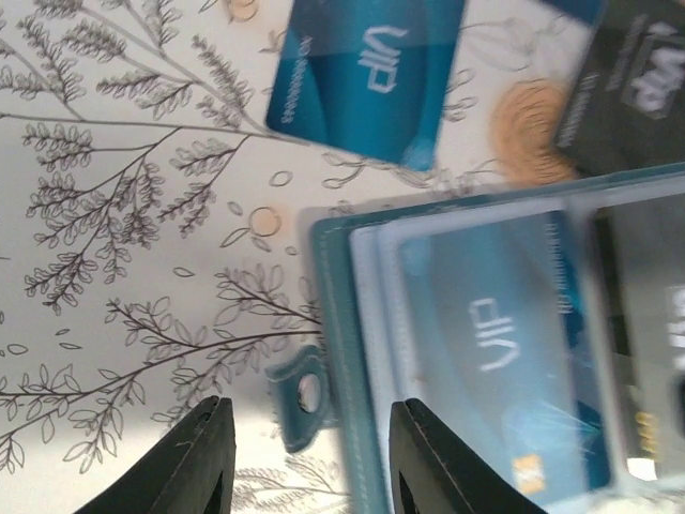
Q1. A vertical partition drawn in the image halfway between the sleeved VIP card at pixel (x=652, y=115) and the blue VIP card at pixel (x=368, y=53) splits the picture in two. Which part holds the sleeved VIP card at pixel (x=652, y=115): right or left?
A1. Right.

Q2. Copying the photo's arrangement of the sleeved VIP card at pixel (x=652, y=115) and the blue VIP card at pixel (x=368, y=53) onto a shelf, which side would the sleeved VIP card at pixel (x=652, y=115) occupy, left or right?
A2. Right.

